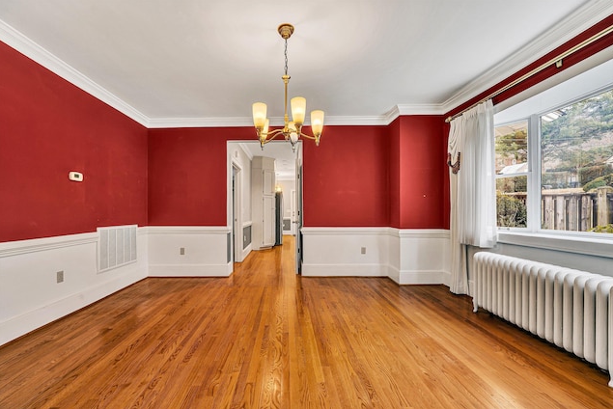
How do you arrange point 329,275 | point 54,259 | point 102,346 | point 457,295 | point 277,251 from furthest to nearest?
point 277,251 > point 329,275 > point 457,295 > point 54,259 > point 102,346

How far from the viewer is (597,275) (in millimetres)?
1992

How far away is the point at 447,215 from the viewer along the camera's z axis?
13.2 ft

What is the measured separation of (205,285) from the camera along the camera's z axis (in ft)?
13.8

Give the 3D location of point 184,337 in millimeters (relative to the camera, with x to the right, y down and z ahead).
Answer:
(-1115, 1215, 2487)

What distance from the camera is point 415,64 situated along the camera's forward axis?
2923mm

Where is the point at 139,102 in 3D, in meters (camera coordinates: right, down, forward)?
(-2.44, -1.49, 3.96)

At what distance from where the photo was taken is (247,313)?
3.07 meters

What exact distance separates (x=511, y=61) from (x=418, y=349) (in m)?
3.01

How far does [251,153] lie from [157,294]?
4.66 metres

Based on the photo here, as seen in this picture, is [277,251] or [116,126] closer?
[116,126]

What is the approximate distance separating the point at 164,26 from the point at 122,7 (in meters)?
0.31

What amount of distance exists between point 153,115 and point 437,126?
180 inches

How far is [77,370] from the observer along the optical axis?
1958 mm

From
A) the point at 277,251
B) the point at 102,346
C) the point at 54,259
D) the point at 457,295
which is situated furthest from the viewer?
the point at 277,251

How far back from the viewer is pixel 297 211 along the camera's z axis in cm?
503

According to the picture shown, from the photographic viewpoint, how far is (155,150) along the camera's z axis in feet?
15.4

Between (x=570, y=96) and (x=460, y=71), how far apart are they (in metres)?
1.04

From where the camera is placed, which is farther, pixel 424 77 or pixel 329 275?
pixel 329 275

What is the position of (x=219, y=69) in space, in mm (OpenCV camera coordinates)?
(-967, -1497, 3010)

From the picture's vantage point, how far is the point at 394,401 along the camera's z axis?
64.7 inches

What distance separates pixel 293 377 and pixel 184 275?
3426 millimetres

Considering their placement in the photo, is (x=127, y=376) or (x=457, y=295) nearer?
(x=127, y=376)
